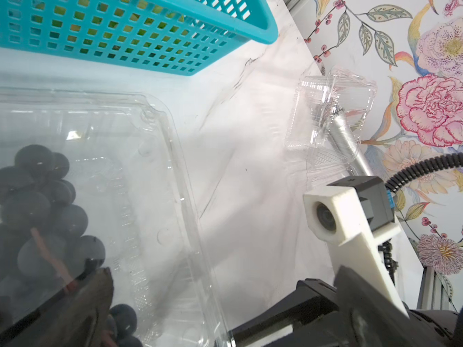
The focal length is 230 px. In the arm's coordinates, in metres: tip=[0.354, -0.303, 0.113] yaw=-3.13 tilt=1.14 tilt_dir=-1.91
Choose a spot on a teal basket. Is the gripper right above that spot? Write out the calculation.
Teal basket: at (51, 1)
Going straight down, the gripper lands at: (137, 292)
Error right in the picture ≈ -0.102 m
Error up in the picture ≈ 0.134 m
Picture right, in the arm's axes = (cos(yaw), sin(yaw)) = (cos(-3.13), sin(-3.13)) = (-1.000, -0.012)
Picture up, in the arm's axes = (-sin(yaw), cos(yaw)) = (0.012, -1.000)
Move = error right * picture right + error up * picture up = -0.102 * (-1.000, -0.012) + 0.134 * (0.012, -1.000) = (0.104, -0.133) m
New position = tip + move = (0.354, -0.303) + (0.104, -0.133) = (0.458, -0.436) m
Distance to move = sqrt(0.104^2 + (-0.133)^2) = 0.169 m
Lined up (within 0.02 m)? 0.169 >= 0.02, so no
